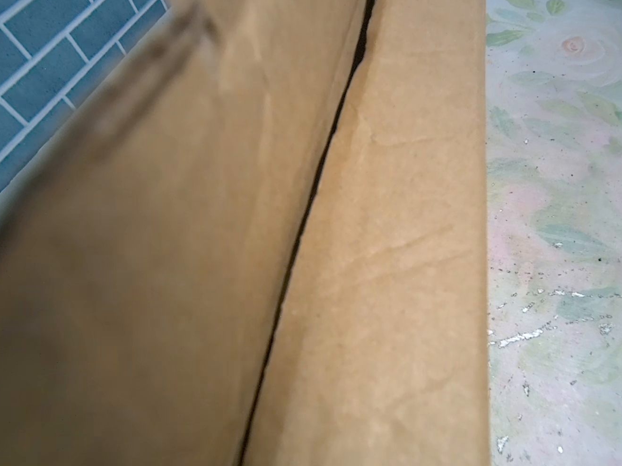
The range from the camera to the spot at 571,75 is 33 centimetres.
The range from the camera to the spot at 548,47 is 37 centimetres.
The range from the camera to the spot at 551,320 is 21 centimetres.
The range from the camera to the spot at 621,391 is 17 centimetres.
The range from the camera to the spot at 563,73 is 34 centimetres.
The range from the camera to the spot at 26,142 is 48 centimetres.
